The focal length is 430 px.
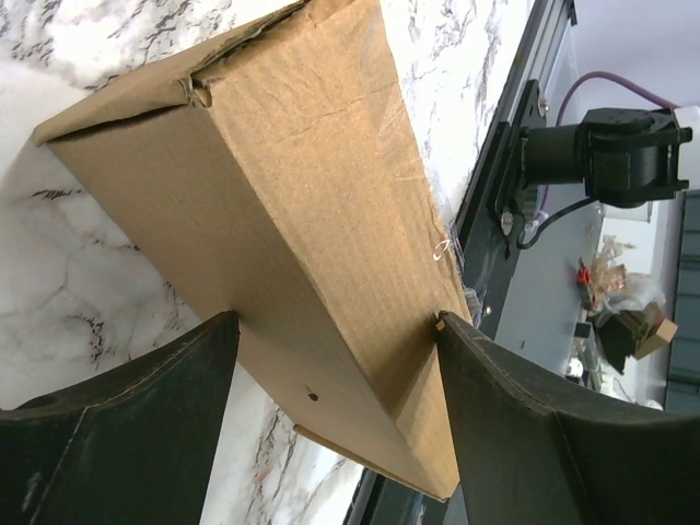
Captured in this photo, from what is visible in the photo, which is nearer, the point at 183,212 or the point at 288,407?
the point at 183,212

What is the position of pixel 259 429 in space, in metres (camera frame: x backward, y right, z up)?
(-0.214, -0.047, -0.081)

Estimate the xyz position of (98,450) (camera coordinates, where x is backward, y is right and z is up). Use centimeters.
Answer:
(-6.8, -4.1, -2.9)

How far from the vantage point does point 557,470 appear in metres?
0.06

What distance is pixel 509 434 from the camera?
79 mm

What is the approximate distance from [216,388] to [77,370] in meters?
0.06

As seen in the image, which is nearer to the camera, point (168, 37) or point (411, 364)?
point (411, 364)

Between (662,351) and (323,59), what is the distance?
244.8cm

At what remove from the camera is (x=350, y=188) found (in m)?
0.11

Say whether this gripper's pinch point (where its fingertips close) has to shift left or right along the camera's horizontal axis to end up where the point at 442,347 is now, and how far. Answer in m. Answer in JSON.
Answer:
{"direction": "right", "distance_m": 0.035}

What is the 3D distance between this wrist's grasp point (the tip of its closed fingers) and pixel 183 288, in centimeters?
6.2

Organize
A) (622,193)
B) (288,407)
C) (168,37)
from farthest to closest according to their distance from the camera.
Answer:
(622,193), (288,407), (168,37)

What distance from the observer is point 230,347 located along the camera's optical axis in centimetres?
13.8

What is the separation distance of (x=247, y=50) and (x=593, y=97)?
78.9 cm

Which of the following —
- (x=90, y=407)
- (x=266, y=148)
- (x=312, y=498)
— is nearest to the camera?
(x=90, y=407)

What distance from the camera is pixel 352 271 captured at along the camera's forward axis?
0.367 feet

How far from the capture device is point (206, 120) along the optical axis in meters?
0.08

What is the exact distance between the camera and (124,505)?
76 mm

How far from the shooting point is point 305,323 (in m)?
0.12

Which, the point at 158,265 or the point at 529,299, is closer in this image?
the point at 158,265

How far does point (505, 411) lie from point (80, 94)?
158mm

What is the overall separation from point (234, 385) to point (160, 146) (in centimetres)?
13.3

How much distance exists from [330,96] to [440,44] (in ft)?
0.92

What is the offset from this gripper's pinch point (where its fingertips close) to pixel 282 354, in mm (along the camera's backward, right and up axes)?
(-5, -19, -13)

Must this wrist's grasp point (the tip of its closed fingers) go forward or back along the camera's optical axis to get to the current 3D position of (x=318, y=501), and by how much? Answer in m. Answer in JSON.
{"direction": "forward", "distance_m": 0.106}

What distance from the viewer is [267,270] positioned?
112mm

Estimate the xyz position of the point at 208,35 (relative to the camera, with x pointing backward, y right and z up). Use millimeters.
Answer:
(-176, -60, 96)
